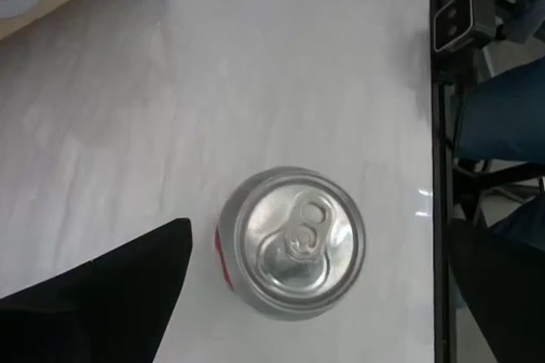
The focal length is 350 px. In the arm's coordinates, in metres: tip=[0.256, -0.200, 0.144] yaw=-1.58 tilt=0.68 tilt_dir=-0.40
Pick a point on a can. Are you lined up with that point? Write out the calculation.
Can: at (291, 245)
Spot straight below the gripper: (293, 238)
Gap right in the image ≈ 0.000 m
Gap up in the image ≈ -0.002 m
Image right, in the arm's axes = (cos(yaw), sin(yaw)) = (cos(-1.58), sin(-1.58)) = (-0.009, -1.000)
Image up, in the arm's axes = (-sin(yaw), cos(yaw)) = (1.000, -0.009)
Move = gap right · image right + gap up · image up = 0.000 · (-0.009, -1.000) + (-0.002) · (1.000, -0.009) = (-0.002, 0.000) m
Target = tip + move = (0.256, -0.200) + (-0.002, 0.000) = (0.254, -0.200) m
Distance to move = √((-0.002)² + 0.000²) = 0.002 m
Lined up (within 0.02 m)? 0.002 < 0.02, so yes
